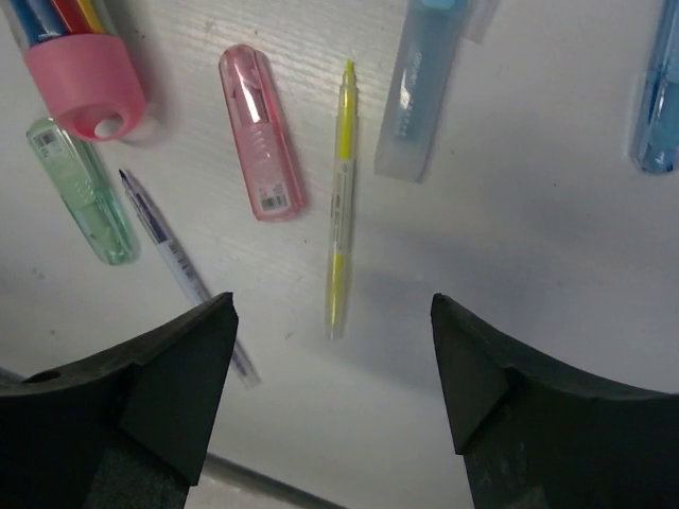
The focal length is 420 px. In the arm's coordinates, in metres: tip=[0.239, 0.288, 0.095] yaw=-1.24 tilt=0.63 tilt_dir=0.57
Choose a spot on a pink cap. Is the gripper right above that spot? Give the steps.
Pink cap: at (83, 73)
Spot straight below the gripper: (364, 250)
Error right in the image ≈ -0.117 m
Error up in the image ≈ 0.086 m
Image right, in the arm's axes = (cos(yaw), sin(yaw)) = (cos(-1.24), sin(-1.24)) = (0.325, -0.946)
Image up, in the arm's axes = (-sin(yaw), cos(yaw)) = (0.946, 0.325)
Move = error right × image right + error up × image up = -0.117 × (0.325, -0.946) + 0.086 × (0.946, 0.325) = (0.043, 0.139) m
Goal = tip + move = (0.239, 0.288) + (0.043, 0.139) = (0.282, 0.427) m
Length of the move = √(0.043² + 0.139²) = 0.145 m
Lined up (within 0.02 m)? 0.145 ≥ 0.02, so no
